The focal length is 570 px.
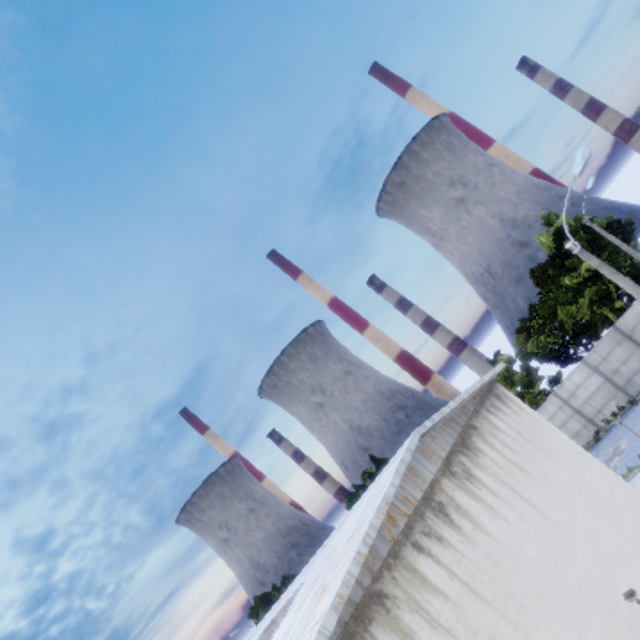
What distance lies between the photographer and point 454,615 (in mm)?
9795

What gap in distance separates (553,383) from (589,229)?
1268 centimetres

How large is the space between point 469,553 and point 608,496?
839cm

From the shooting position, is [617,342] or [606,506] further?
[617,342]

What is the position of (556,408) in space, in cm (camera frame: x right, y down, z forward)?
(1530, 572, 3552)

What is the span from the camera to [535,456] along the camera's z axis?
16.8 meters

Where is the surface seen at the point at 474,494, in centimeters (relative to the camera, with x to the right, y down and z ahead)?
(378, 422, 1339)

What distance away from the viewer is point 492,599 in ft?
34.9

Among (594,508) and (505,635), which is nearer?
(505,635)

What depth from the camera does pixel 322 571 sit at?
11242mm

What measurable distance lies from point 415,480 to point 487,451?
3.83 metres

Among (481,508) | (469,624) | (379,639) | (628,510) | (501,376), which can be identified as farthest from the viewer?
(501,376)

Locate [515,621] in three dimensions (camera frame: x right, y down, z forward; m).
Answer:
(3.77, 5.75, 10.46)

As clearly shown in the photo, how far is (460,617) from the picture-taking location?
983 cm

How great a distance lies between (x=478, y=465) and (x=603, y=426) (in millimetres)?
24305

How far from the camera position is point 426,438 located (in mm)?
14381

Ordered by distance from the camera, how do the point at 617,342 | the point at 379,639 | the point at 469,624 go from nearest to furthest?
the point at 379,639, the point at 469,624, the point at 617,342

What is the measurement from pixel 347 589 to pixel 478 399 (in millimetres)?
11008

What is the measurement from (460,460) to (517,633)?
472 centimetres

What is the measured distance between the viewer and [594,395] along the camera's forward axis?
34.5m

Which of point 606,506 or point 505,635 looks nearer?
point 505,635

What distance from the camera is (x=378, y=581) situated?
957cm

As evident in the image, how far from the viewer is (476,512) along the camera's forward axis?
504 inches
